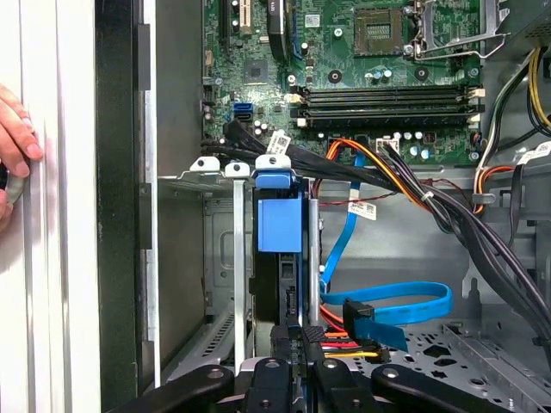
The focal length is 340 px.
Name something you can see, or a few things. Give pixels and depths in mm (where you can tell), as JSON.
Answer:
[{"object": "metal drive cage", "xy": [194, 258], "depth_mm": 291}, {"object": "flat blue cable", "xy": [405, 314]}, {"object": "disk", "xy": [280, 225], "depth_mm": 169}]

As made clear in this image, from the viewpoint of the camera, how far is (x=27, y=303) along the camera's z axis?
1.161ft

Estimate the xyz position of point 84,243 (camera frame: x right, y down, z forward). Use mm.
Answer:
(-193, 34, 348)

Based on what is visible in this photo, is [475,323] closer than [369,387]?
No

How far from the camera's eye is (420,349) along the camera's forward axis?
10.69 inches

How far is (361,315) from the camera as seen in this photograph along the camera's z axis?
16.5cm

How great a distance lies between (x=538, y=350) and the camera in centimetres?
23.0

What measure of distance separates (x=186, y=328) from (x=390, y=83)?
0.267 m

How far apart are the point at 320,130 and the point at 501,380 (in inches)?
8.74

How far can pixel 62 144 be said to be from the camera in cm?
35.1

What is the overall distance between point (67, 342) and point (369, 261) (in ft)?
1.048

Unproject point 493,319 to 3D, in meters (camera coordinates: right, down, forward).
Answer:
(0.184, 0.091, 0.282)

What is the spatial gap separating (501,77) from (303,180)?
24.6 cm

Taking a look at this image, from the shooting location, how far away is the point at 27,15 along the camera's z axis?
1.155 feet

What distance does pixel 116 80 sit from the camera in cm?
15.8

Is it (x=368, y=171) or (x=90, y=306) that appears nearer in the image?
(x=368, y=171)

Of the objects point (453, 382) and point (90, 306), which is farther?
point (90, 306)

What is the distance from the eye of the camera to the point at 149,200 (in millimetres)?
165
